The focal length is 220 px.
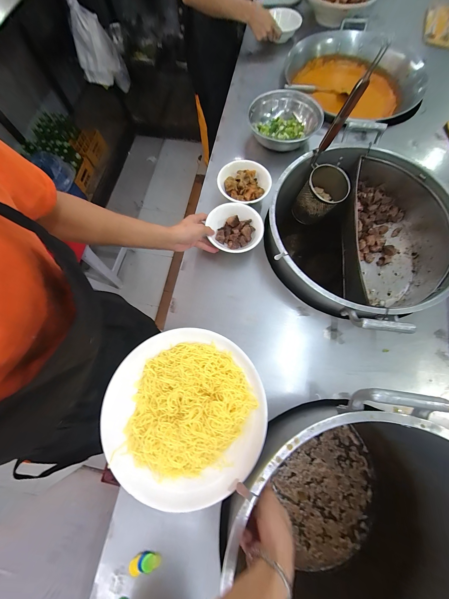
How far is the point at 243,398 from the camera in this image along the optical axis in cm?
40.3

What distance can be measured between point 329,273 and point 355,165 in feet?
1.127

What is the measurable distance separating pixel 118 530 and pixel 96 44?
234.8 cm

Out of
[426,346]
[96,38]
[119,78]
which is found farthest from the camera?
[119,78]

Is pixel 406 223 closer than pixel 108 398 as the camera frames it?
No

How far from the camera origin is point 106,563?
1.277 ft

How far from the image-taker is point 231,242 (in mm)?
549

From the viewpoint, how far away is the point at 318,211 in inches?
25.05

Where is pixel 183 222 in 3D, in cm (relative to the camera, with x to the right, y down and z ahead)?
(-8.9, -16.9, 47.8)

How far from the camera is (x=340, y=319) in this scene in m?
0.514

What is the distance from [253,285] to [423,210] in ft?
1.694

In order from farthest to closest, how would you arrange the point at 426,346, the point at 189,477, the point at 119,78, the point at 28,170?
the point at 119,78
the point at 426,346
the point at 189,477
the point at 28,170

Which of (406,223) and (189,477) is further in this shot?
(406,223)

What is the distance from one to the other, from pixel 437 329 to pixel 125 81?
2.307 metres

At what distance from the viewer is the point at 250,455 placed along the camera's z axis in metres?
0.377

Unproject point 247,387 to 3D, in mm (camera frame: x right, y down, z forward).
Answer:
(44, 166, 410)

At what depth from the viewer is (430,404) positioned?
0.308 metres

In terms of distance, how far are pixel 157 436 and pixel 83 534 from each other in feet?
2.750

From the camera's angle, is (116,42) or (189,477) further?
(116,42)

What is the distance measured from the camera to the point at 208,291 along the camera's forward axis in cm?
54.0

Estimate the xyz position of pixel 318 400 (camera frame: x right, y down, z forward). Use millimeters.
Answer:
(199, 215, 464)

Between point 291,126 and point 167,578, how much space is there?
3.705 feet

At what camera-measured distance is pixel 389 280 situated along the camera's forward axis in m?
0.612
